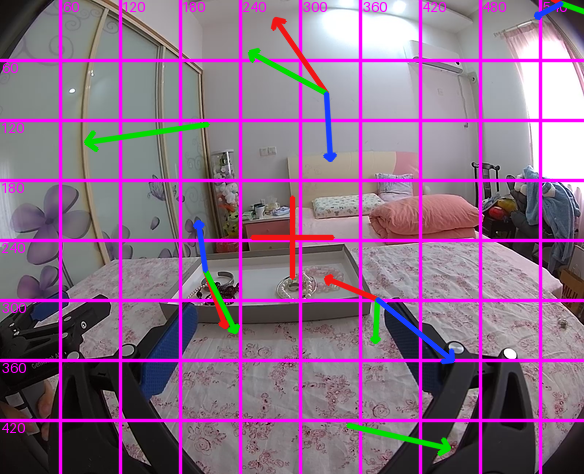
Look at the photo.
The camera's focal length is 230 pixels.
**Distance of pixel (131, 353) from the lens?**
~0.06 m

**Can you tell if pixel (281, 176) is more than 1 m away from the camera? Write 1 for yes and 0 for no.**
1

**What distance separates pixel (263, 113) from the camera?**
~2.13 m

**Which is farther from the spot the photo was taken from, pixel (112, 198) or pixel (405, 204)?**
Pixel (405, 204)

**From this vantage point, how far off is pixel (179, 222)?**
~1.70 m

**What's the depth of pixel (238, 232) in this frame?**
~2.29 m

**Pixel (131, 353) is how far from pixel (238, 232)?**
~2.29 m

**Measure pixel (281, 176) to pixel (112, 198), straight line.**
~1.70 m

